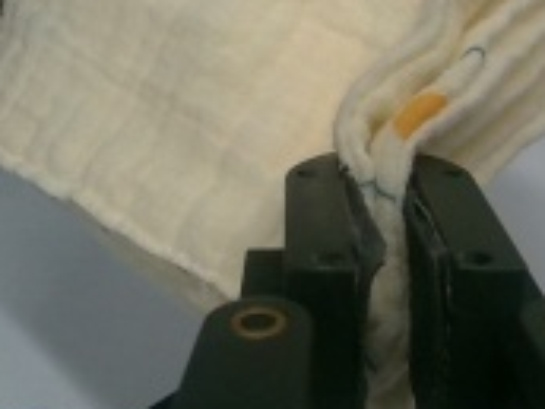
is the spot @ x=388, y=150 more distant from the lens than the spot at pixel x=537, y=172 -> no
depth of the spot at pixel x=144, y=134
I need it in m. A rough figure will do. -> About 0.15 m.
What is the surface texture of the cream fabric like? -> It looks soft and slightly crinkled, with a fine woven texture.
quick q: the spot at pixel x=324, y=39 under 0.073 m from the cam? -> no
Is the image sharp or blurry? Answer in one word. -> Blurry
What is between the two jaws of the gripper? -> A fold of cream fabric
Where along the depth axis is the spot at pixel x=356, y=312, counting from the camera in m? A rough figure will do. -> The depth is 0.08 m.
